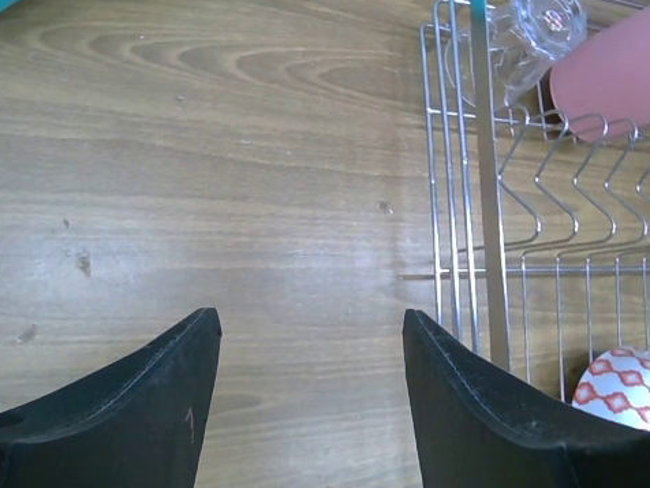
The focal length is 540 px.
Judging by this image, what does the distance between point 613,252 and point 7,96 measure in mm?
449

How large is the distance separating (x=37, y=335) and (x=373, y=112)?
25.3cm

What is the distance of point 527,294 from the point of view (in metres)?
0.40

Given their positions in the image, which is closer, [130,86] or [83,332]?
[83,332]

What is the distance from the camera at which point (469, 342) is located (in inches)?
15.00

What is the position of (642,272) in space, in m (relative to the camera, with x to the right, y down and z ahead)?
(0.272, 0.025, 0.450)

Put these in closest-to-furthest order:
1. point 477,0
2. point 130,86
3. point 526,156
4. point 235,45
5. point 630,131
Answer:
point 477,0 → point 130,86 → point 235,45 → point 630,131 → point 526,156

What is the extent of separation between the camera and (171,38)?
334 mm

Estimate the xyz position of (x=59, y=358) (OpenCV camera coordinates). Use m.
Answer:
(-0.144, 0.062, 0.290)

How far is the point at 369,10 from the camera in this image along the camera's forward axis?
1.271ft

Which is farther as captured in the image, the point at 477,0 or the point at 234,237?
the point at 234,237

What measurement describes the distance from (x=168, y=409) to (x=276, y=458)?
0.788 ft

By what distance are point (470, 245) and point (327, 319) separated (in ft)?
0.35

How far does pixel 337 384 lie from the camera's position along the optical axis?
343mm

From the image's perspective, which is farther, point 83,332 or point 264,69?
point 264,69

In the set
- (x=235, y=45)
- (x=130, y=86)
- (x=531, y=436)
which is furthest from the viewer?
(x=235, y=45)

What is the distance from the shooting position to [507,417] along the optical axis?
0.07m

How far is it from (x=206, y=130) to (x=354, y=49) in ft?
0.41

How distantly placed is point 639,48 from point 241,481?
1.203 ft

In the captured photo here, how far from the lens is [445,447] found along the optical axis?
3.70 inches

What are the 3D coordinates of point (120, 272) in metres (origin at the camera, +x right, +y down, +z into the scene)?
(-0.117, 0.017, 0.307)

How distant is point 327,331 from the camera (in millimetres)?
345

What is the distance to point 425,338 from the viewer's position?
0.12 m
